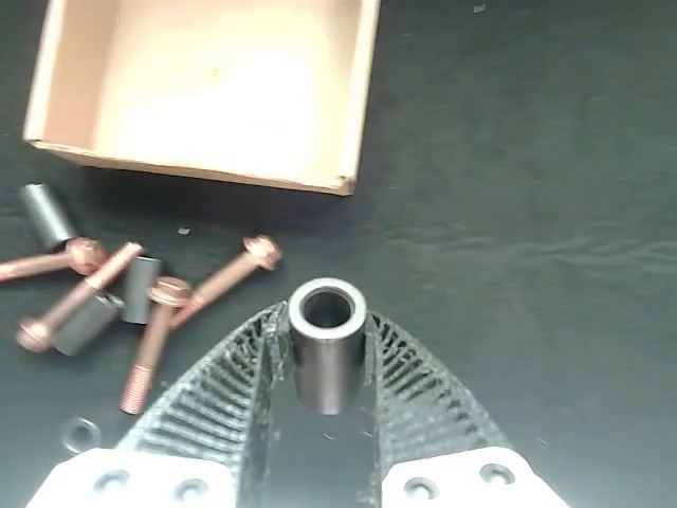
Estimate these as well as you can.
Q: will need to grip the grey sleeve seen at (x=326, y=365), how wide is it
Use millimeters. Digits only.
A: 18
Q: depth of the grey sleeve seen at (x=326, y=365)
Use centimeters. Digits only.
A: 12.1
